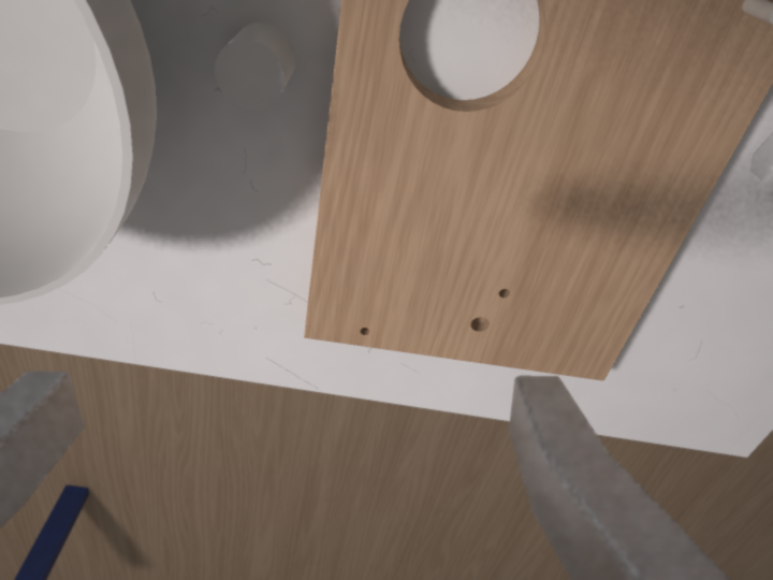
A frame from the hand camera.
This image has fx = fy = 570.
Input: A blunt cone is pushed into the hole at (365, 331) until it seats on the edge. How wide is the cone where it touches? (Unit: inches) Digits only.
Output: 0.2
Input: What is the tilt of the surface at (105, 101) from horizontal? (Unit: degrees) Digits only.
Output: 36
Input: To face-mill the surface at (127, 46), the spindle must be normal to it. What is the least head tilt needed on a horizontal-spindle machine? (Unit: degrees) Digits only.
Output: 4
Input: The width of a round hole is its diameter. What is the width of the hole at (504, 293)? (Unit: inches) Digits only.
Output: 0.2
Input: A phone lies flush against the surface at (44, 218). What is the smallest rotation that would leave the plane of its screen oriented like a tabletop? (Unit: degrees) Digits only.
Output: 56
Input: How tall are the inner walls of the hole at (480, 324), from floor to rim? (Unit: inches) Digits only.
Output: 0.3
